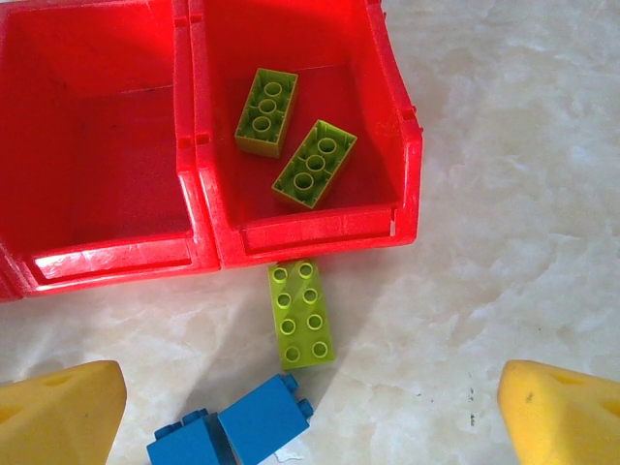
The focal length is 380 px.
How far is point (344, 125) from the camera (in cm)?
29.3
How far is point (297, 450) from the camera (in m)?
0.222
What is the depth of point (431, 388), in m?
0.233
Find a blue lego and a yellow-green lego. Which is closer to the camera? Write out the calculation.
Blue lego: pixel (262, 421), depth ≈ 19.9 cm
Yellow-green lego: pixel (297, 302), depth ≈ 23.3 cm
Comparison: 19.9 < 23.3
Closer: blue lego
